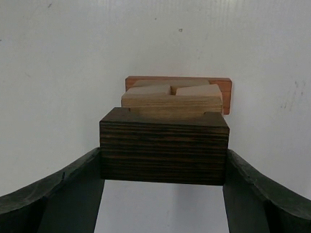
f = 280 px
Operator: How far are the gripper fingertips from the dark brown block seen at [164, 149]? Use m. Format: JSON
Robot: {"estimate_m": 0.012}
